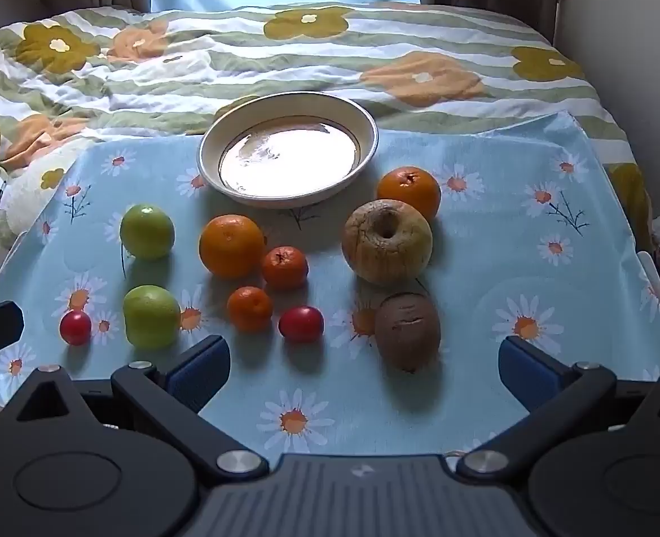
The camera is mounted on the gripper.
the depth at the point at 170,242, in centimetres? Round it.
approximately 38 centimetres
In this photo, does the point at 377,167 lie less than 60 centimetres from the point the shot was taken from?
yep
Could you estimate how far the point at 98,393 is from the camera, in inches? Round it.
approximately 3 inches
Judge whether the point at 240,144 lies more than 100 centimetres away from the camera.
nope
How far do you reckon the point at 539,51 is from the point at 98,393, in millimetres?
approximately 1294 millimetres
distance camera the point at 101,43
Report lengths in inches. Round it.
approximately 46 inches
